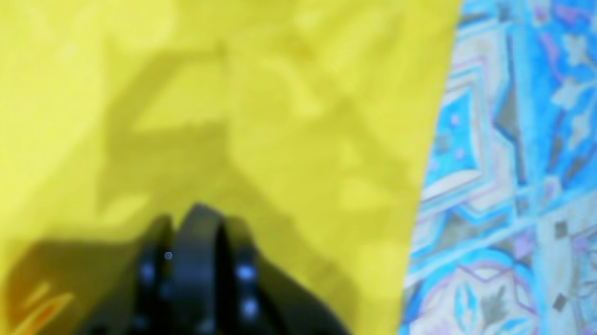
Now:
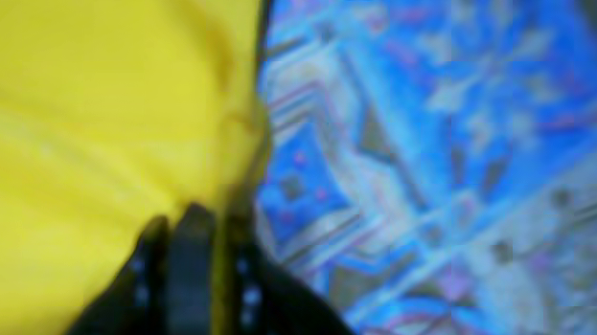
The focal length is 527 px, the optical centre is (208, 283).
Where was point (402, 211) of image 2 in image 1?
[509, 181]
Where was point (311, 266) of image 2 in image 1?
[437, 209]
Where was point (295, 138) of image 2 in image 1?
[456, 102]
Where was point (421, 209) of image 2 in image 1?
[521, 182]
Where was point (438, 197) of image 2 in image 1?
[535, 176]
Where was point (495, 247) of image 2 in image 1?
[558, 224]
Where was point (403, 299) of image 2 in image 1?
[488, 249]
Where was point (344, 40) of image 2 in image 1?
[514, 24]
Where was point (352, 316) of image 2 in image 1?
[453, 253]
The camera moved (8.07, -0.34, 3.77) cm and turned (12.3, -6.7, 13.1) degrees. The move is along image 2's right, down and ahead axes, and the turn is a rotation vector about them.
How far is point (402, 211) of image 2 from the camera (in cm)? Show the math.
In image 1: (509, 181)
Lens distortion: small
With the camera's turn undone = (509, 181) rotated by (-12.3, 6.7, -13.1) degrees = (564, 216)
Shift in x = 564 - 402 = 162 px
Pixels from centre = 564 - 208 = 356 px
Depth = (focal length × move right - pixels from centre × move ahead) / shift = (527 × 8.07 - 356 × 3.77) / 162 = (4252.89 - 1342.12) / 162 = 2910.77 / 162 = 18.0 cm
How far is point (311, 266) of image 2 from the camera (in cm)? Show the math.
In image 1: (437, 209)
Lens distortion: small
With the camera's turn undone = (437, 209) rotated by (-12.3, 6.7, -13.1) degrees = (498, 262)
Shift in x = 498 - 311 = 187 px
Pixels from centre = 498 - 208 = 290 px
Depth = (focal length × move right - pixels from centre × move ahead) / shift = (527 × 8.07 - 290 × 3.77) / 187 = (4252.89 - 1093.3) / 187 = 3159.59 / 187 = 16.9 cm
